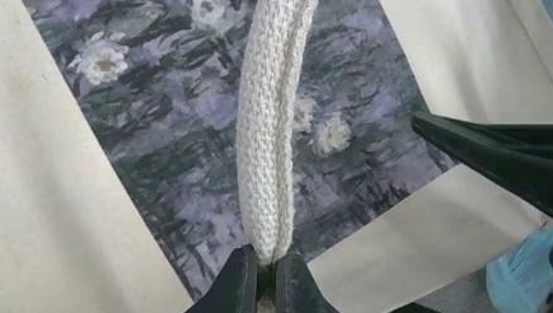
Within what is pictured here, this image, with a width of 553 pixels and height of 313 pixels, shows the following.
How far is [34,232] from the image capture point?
0.803 ft

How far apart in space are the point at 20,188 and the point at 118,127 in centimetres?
5.2

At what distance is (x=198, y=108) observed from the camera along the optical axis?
27.3 centimetres

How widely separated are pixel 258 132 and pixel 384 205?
182 millimetres

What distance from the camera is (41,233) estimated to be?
0.806 ft

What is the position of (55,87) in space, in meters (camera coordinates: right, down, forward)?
(-0.104, -0.032, 0.260)

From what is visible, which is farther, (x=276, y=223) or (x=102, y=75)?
(x=102, y=75)

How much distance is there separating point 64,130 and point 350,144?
0.142 meters

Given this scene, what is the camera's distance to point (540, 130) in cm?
21.9

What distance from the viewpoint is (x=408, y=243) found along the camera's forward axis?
0.294 meters

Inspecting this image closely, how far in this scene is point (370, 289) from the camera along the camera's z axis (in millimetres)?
285

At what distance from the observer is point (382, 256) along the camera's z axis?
0.289m

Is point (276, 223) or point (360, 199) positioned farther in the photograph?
point (360, 199)

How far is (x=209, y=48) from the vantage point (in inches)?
10.92

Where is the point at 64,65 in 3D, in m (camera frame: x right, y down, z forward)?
(-0.100, -0.043, 0.262)

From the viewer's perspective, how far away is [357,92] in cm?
29.6

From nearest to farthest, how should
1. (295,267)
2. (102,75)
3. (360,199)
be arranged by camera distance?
(295,267)
(102,75)
(360,199)

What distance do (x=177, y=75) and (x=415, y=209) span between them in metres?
0.143

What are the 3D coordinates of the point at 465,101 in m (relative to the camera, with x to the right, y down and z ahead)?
(0.109, -0.031, 0.318)

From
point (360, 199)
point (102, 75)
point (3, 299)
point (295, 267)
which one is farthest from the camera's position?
point (360, 199)

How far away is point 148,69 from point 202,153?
1.91 inches

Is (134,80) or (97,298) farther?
(134,80)

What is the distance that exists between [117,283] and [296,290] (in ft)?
0.547
